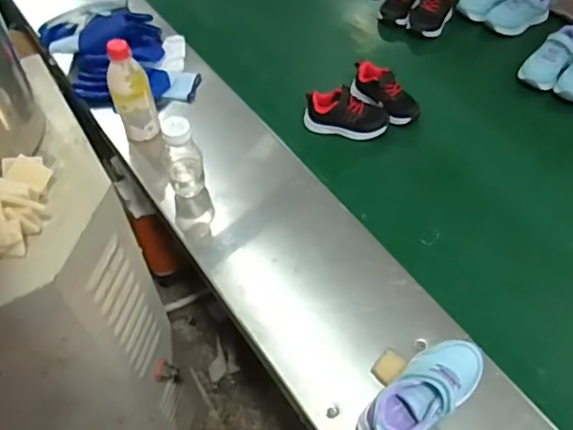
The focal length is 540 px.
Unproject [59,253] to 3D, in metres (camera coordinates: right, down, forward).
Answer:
(-0.243, 0.042, 0.598)

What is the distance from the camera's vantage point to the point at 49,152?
27.21 inches

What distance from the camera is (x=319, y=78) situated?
3.579 ft

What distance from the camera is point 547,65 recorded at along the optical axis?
3.423ft

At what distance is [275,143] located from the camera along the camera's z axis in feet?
3.029

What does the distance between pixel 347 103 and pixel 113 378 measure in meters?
0.584

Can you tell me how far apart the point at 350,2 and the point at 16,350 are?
3.349 ft

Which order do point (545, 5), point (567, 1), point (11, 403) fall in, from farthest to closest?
1. point (567, 1)
2. point (545, 5)
3. point (11, 403)

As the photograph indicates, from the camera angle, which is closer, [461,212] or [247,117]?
[461,212]

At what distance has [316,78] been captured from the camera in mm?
1090

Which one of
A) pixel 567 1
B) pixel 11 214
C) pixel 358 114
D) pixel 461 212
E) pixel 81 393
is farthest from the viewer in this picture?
pixel 567 1

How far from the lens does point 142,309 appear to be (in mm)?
820

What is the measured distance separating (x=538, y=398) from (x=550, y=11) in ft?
3.098

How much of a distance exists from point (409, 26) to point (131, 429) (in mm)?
974

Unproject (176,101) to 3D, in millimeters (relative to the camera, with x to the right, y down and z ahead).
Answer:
(-204, -212, 1020)

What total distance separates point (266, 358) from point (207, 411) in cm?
69.8

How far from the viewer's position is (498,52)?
44.93 inches

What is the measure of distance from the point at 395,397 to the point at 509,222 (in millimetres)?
369

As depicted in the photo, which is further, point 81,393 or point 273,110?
point 273,110

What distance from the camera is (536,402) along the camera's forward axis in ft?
2.215

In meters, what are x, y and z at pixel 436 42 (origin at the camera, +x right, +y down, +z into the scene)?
(0.329, -0.378, 1.157)

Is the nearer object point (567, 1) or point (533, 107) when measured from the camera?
point (533, 107)

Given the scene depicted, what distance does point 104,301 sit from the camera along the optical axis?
696 millimetres
